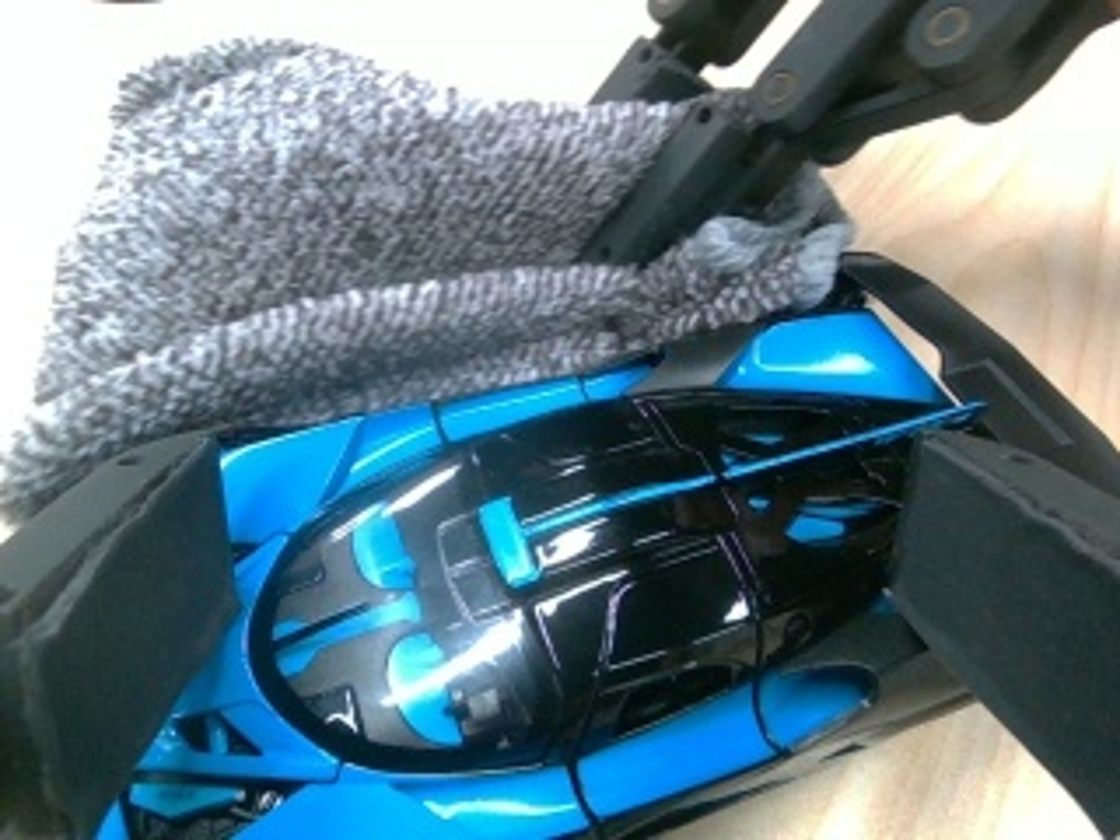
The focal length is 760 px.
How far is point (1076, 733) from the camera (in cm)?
6.3
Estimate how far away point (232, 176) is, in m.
0.112
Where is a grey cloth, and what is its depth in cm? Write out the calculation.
Location: (320, 271)
Endpoints: (337, 53), (430, 397)
Size in pixels = sqrt((430 - 337)^2 + (397 - 53)^2) = 356 px
True size: about 5.7 cm
Distance = focal length * true size / size in pixels = 760 * 5.7 / 356 = 12.2 cm
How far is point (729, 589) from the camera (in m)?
0.092
